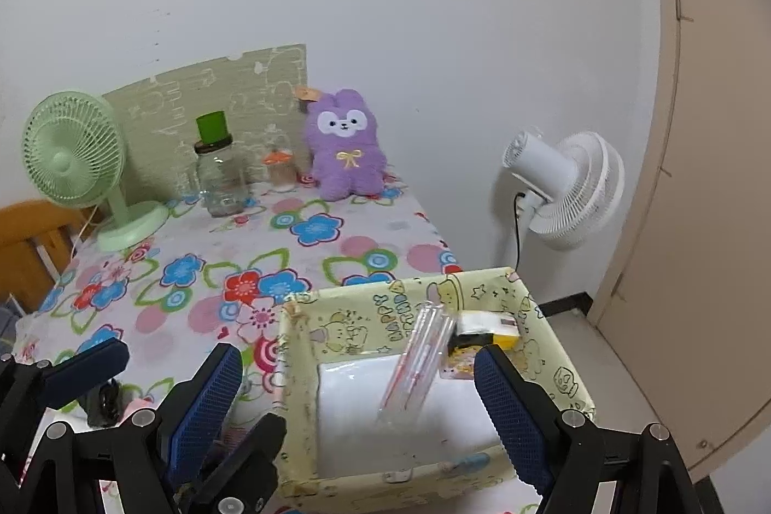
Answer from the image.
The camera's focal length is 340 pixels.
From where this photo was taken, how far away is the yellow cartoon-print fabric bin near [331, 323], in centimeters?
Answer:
27.6 centimeters.
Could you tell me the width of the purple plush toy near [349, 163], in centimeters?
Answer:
12.3 centimeters.
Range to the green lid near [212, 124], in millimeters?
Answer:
497 millimeters.
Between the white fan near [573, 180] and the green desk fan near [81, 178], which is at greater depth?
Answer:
The white fan.
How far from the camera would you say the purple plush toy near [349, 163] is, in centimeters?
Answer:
57.4 centimeters.
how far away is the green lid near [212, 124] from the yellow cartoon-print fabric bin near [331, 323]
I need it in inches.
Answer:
16.5 inches.
